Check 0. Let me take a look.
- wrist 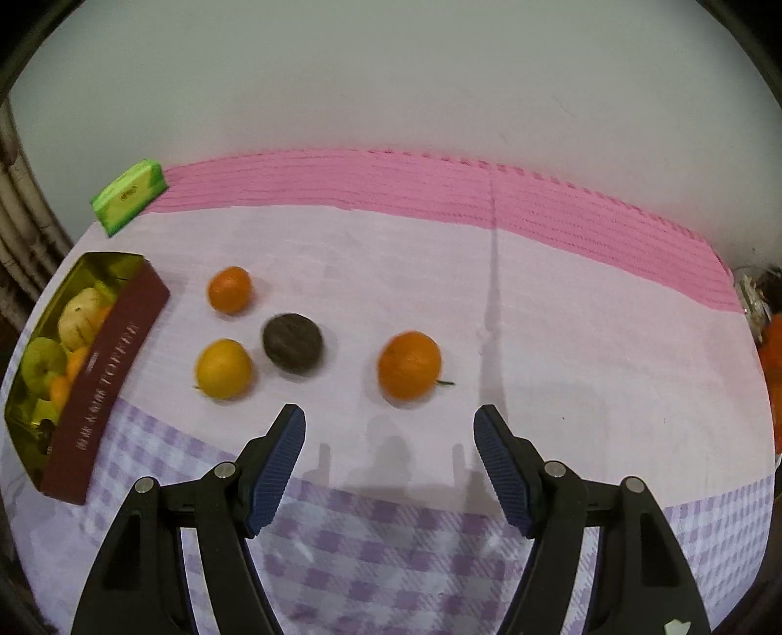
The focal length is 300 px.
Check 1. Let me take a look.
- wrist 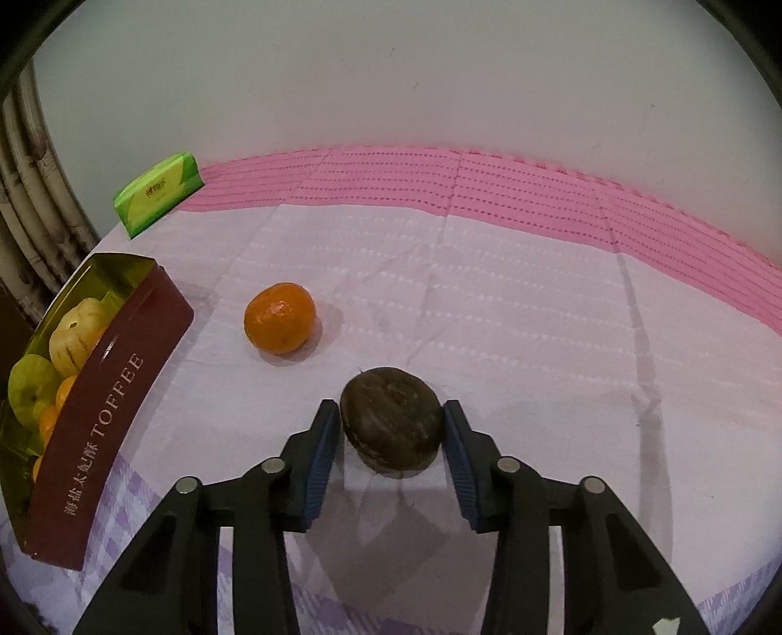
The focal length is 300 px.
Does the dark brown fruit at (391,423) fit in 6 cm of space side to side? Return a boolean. True
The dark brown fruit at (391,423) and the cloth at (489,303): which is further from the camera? The cloth.
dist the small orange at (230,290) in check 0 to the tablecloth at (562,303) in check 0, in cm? 26.0 cm.
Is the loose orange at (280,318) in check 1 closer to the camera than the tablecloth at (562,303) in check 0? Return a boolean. True
